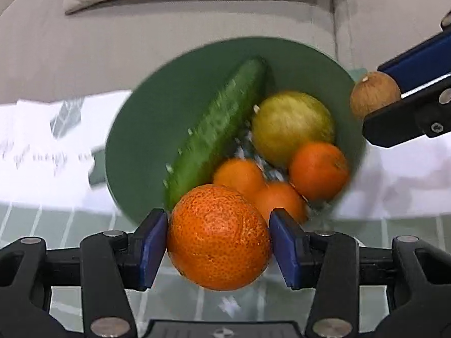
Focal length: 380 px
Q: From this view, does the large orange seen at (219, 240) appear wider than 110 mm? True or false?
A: False.
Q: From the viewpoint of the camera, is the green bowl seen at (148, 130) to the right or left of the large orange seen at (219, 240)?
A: left
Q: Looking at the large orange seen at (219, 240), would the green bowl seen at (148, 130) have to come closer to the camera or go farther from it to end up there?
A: closer
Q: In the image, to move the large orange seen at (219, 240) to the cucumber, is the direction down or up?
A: up
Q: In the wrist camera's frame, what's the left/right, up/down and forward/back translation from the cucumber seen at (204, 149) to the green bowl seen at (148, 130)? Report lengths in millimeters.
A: 49 left; 14 up; 21 forward
